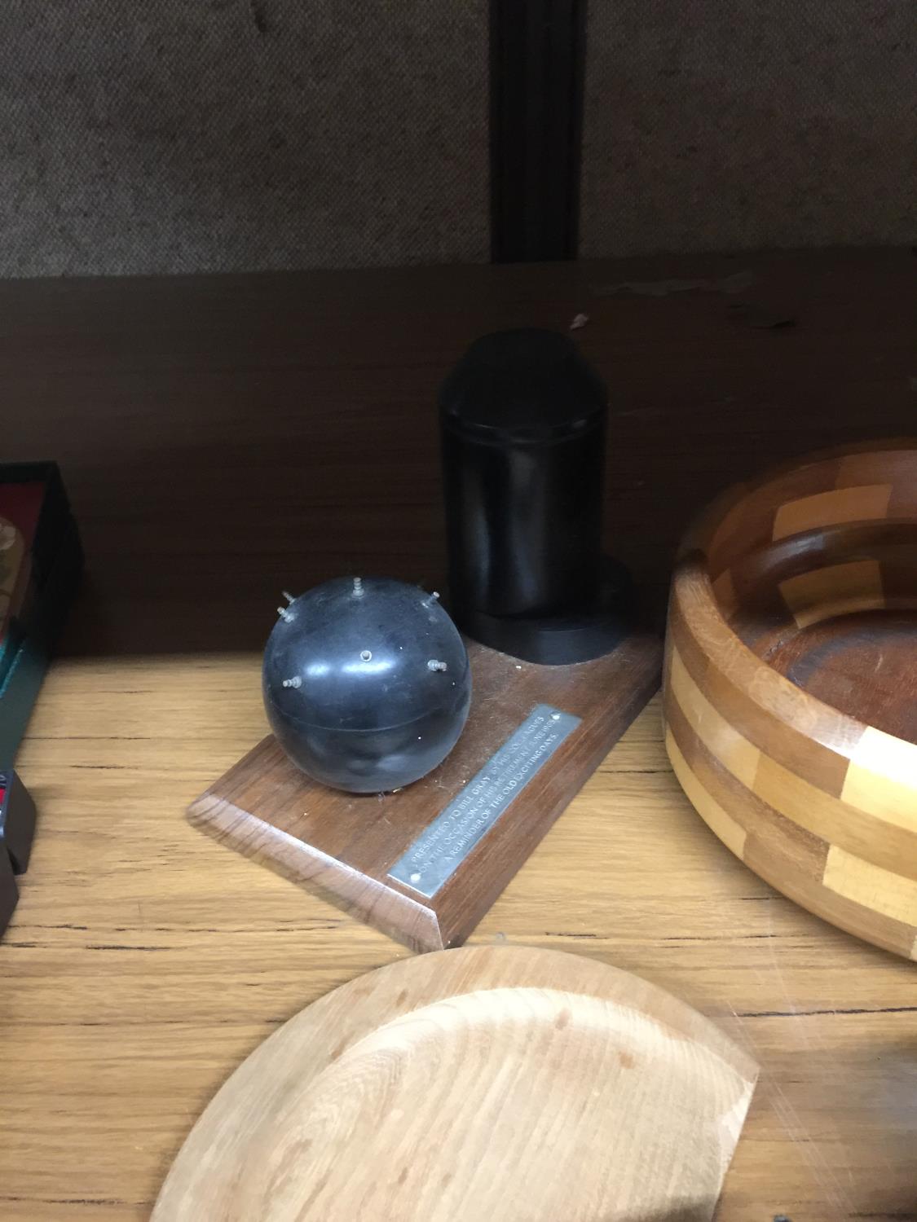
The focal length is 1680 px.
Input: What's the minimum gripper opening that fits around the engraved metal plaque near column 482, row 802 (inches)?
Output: 0.6
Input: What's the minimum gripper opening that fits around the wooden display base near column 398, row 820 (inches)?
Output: 3.8
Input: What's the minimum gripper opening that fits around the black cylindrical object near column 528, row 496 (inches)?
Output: 2.3
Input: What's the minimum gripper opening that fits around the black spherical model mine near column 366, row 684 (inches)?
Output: 2.9
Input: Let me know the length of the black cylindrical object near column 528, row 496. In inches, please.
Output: 4.8
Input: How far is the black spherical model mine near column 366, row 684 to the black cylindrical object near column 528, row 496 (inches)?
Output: 4.1
